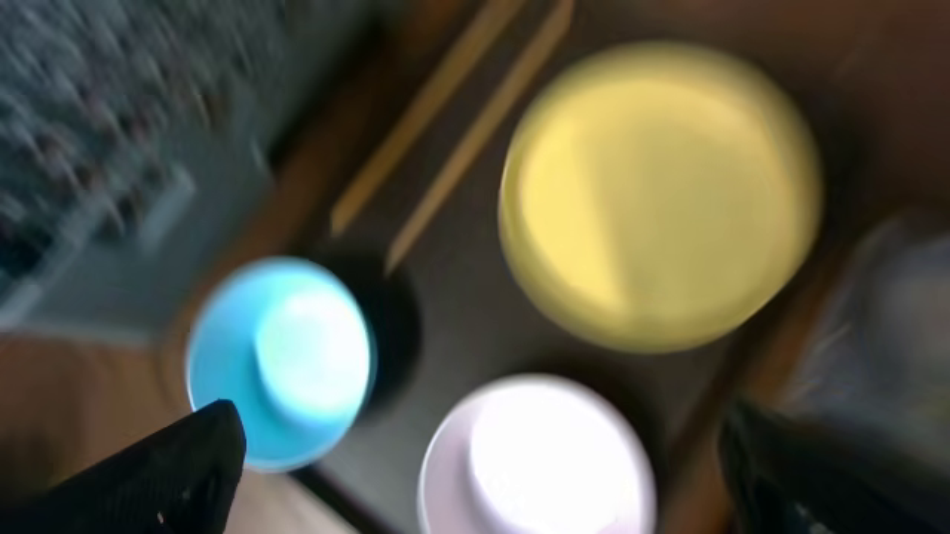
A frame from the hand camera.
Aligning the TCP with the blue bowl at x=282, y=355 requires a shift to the left.
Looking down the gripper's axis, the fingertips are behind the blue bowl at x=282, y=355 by 0.204 meters.
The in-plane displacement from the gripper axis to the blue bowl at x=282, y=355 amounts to 0.131 meters to the left and 0.124 meters down.
